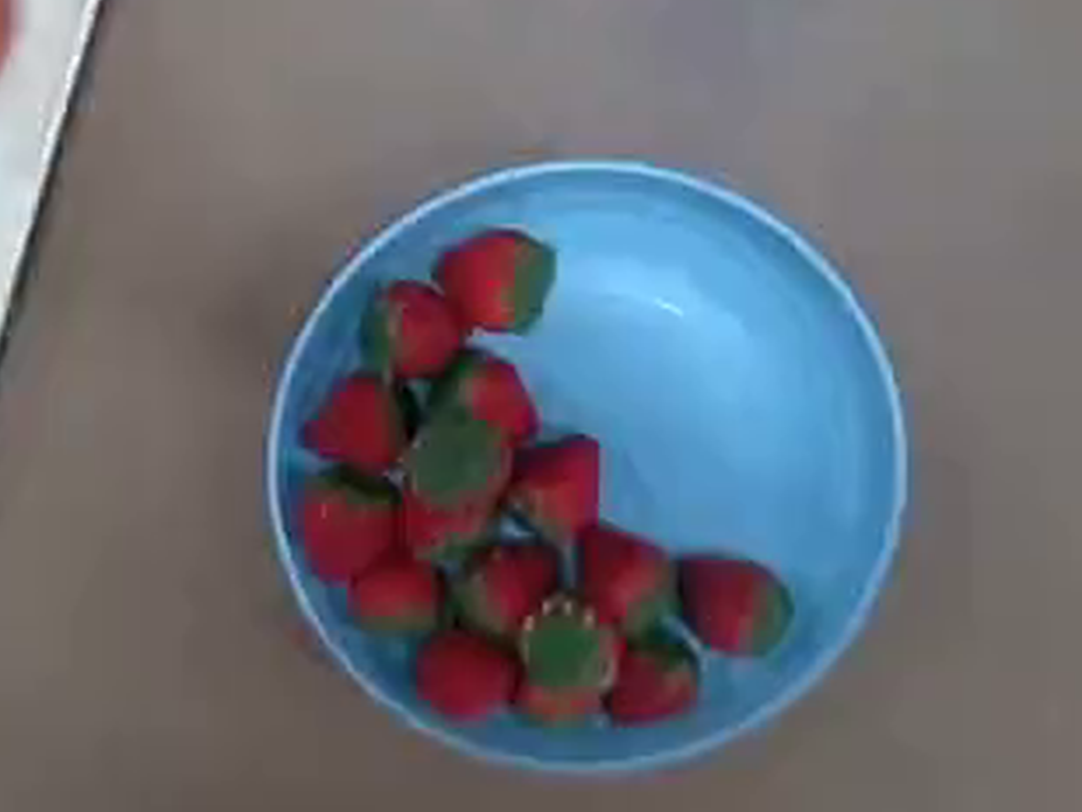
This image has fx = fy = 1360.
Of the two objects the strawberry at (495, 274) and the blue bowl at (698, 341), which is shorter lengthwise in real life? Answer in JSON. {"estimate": "strawberry"}
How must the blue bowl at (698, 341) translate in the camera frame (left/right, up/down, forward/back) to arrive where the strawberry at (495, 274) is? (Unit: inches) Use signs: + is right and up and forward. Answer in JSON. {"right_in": -2.6, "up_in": 0.7, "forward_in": -1.1}
